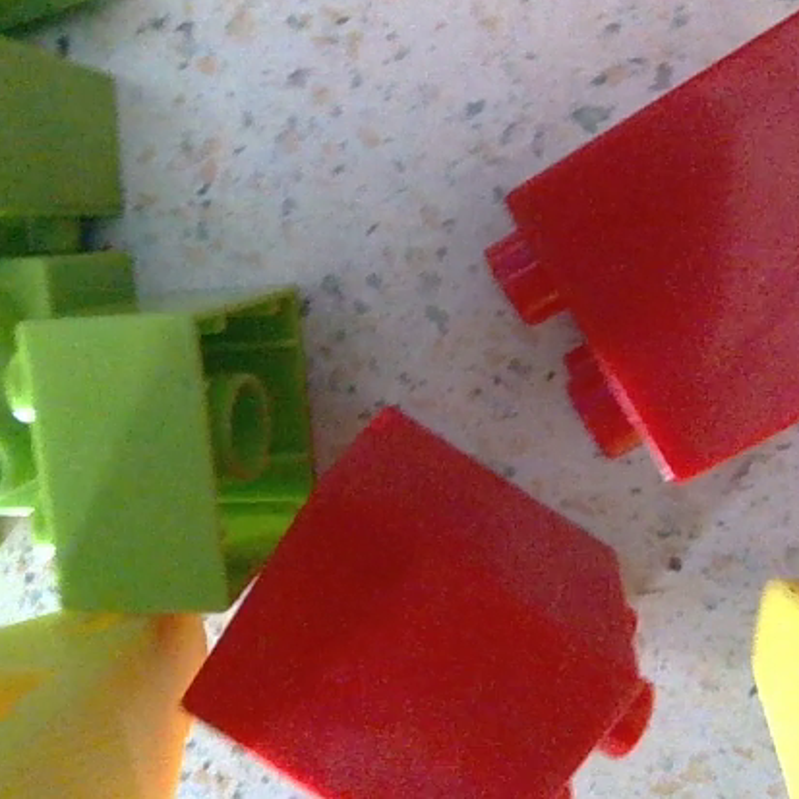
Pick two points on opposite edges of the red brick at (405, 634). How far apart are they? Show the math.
True size ≈ 3.7 cm
Edges: (277, 551), (589, 752)
Size in the image = √((589 - 277)² + (752 - 551)²) = 371 px
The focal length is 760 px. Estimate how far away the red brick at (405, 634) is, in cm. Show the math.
Depth = focal length · true size / size in the image = 760 · 3.7 / 371 = 7.6 cm
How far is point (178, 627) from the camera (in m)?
0.086
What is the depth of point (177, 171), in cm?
10.3
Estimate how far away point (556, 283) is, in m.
0.068
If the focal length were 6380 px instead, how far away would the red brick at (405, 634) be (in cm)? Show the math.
Depth = focal length · true size / size in the image = 6380 · 3.7 / 371 = 63.6 cm
